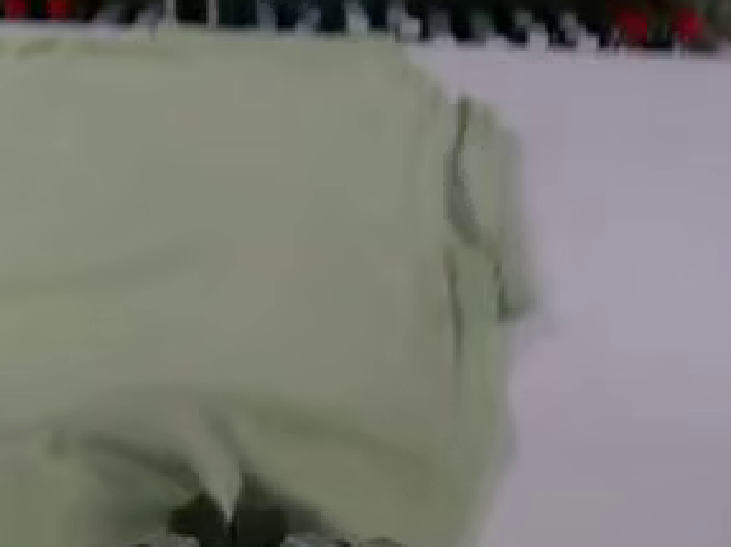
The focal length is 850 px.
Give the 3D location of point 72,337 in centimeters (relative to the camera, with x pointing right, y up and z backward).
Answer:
(-12.3, -2.6, -34.1)

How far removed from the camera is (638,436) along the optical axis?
13.62 inches

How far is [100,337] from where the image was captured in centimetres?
34.3

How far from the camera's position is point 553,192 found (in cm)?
51.8

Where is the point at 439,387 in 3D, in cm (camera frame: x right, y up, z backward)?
(2.8, -4.6, -34.8)

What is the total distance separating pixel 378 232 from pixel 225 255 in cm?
8.0

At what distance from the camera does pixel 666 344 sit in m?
0.399

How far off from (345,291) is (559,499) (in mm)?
132

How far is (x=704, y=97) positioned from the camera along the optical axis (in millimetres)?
668

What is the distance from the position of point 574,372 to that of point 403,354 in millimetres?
73

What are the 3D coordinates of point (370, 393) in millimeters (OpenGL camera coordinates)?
(1, -47, -337)

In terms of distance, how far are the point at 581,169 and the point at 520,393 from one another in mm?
229

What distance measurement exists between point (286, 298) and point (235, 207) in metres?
0.084

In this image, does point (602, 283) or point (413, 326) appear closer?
point (413, 326)

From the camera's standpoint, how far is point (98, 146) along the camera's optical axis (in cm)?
48.2

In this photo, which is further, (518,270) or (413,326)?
(518,270)

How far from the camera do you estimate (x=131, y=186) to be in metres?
0.450

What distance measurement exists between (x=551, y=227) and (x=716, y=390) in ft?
0.446

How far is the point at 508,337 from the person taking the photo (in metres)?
0.391

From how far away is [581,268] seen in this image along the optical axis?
448 millimetres
